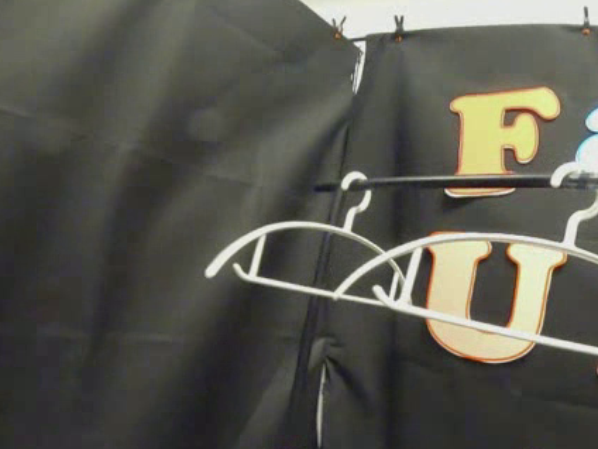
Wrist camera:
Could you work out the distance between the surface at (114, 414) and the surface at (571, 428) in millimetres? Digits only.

670

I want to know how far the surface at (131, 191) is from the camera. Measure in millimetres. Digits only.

535

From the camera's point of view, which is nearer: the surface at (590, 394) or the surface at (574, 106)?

surface at (590, 394)

